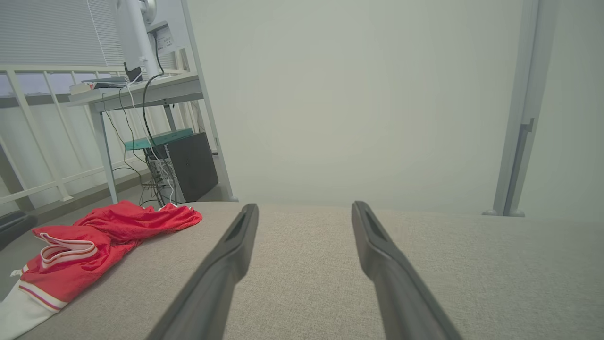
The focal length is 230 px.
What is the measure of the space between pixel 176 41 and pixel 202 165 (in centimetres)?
97.0

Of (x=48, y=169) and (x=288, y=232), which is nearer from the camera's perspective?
(x=288, y=232)

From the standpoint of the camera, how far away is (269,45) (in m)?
0.717

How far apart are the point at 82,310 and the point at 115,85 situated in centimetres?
124.8

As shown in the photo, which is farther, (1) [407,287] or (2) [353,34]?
(2) [353,34]

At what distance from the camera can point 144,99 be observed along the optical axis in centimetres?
100.5

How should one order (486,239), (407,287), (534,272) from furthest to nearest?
(486,239)
(534,272)
(407,287)

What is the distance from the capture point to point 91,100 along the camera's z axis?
117.1 centimetres

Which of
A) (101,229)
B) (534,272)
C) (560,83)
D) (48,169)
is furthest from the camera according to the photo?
(48,169)

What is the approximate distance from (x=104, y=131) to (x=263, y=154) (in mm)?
1179

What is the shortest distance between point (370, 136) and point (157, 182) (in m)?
1.441

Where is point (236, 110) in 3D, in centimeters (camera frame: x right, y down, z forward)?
(-23.8, -28.6, 84.9)

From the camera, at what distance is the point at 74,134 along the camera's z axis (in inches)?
77.86

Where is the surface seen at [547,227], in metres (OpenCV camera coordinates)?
(0.403, 0.063, 0.364)

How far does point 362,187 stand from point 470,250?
1.508 ft

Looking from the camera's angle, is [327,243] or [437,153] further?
[437,153]

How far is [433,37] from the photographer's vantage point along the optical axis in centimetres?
56.4

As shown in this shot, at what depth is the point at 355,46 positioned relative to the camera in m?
0.634

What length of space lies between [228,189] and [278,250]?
692 millimetres

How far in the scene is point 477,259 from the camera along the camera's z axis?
12.20 inches

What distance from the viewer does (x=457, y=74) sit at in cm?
57.5

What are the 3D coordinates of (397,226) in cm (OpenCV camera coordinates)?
(17.0, 6.8, 41.2)

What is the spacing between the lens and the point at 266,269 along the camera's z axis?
337 mm
